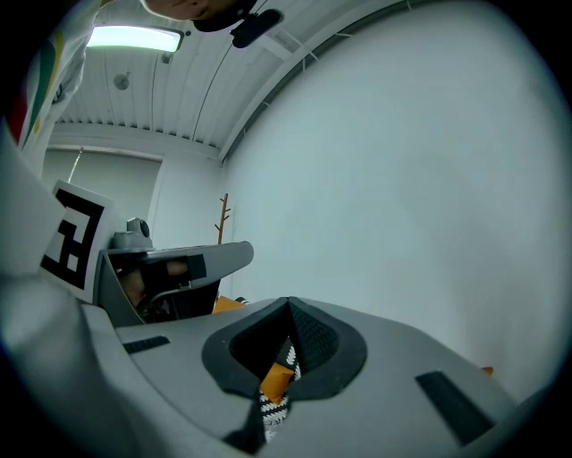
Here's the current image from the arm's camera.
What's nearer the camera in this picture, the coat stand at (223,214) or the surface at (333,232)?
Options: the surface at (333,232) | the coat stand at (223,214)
the surface at (333,232)
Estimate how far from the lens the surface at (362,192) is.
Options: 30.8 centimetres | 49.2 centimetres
49.2 centimetres
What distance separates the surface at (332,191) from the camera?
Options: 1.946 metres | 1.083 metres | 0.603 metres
0.603 metres
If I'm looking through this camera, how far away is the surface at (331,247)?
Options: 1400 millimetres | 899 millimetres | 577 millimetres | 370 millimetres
577 millimetres
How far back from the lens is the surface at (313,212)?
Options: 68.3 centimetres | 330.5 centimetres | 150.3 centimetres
68.3 centimetres
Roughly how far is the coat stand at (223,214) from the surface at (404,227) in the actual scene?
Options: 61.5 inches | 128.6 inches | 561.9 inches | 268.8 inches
61.5 inches
